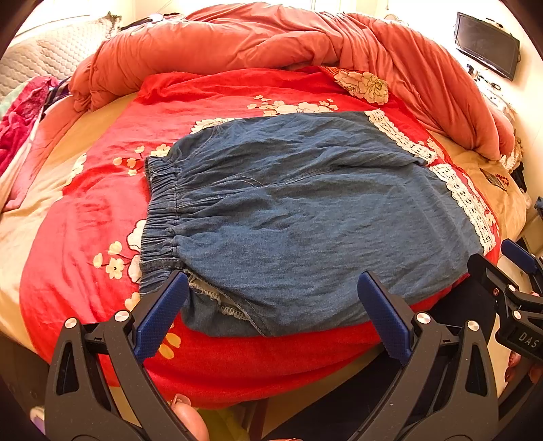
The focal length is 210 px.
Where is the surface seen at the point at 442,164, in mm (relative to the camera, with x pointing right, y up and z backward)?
(348, 106, -307)

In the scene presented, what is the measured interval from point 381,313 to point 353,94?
588 millimetres

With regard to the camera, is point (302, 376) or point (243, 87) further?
point (243, 87)

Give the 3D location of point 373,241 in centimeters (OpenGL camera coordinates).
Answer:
(10.5, -2.5, -19.5)

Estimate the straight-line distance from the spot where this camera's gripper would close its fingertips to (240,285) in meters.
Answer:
0.029

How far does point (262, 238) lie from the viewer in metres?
0.182

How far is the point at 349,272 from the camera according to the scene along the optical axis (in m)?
0.173

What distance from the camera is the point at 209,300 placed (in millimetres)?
140

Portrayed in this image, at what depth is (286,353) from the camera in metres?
0.146

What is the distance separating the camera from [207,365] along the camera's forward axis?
0.132m

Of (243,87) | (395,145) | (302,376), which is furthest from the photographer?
(243,87)

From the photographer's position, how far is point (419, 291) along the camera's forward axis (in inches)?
6.42

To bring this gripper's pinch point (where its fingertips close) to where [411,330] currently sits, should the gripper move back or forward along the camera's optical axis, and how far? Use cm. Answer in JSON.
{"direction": "back", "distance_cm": 7.3}

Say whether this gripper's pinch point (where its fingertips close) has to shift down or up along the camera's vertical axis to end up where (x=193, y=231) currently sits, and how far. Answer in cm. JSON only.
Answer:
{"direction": "up", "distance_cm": 2.1}

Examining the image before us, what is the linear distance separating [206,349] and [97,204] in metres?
0.224

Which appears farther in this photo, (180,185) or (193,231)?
(180,185)

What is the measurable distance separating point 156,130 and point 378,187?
387 mm

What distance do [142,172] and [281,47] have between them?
1.658ft

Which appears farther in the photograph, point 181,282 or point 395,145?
point 395,145

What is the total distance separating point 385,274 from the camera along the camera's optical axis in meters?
0.172

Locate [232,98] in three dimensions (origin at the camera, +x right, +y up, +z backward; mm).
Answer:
(-93, 285, -440)

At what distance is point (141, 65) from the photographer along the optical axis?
0.424m

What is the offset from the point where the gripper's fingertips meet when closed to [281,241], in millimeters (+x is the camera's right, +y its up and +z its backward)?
(10, 12, -54)

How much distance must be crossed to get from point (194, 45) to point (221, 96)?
21.2cm

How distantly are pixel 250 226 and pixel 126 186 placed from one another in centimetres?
18.7

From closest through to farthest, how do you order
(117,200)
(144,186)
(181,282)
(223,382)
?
(181,282) < (223,382) < (117,200) < (144,186)

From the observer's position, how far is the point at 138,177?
25.1cm
